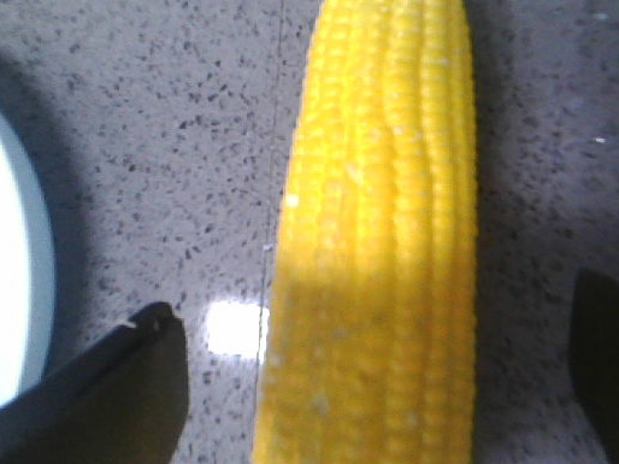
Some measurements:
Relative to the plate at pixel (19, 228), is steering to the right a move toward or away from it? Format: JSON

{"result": "away from"}

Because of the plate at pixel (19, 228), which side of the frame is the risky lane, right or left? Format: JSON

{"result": "left"}

